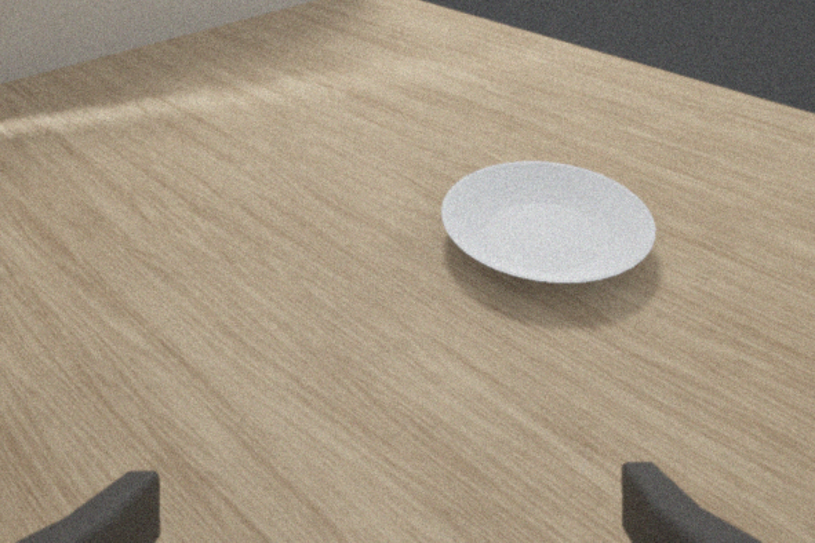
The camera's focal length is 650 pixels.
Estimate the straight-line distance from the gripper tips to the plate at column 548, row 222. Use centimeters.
approx 41.7 centimeters
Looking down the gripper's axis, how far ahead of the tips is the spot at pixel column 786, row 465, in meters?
About 0.221 meters along the axis.
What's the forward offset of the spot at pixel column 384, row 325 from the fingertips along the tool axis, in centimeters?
Something like 30.5 centimeters.
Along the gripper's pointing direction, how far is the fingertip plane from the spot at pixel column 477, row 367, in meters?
About 0.276 meters.
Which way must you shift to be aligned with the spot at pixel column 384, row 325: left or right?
For the spot at pixel column 384, row 325, it's left.
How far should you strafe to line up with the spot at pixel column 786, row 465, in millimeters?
Approximately 201 millimeters to the right.
